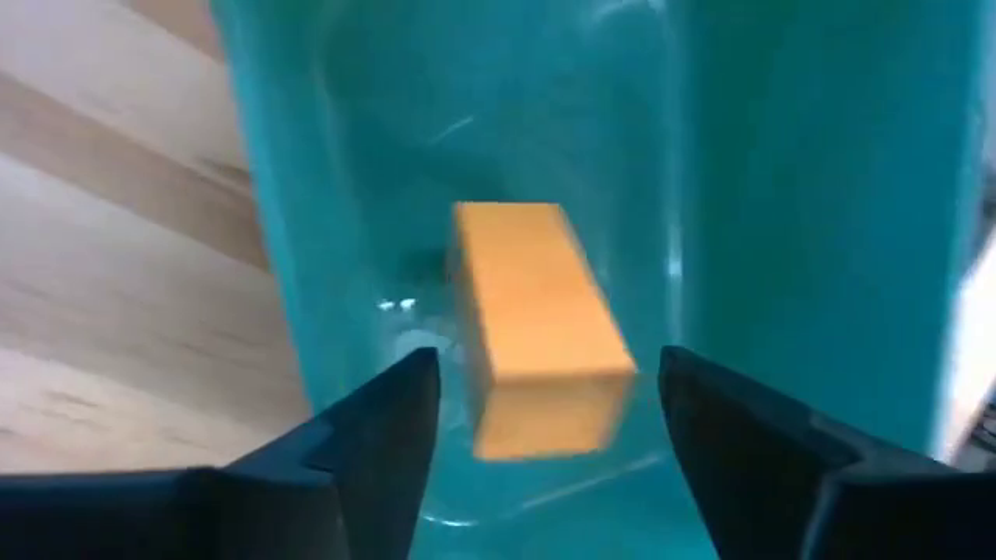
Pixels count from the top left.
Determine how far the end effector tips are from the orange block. 0.6 in
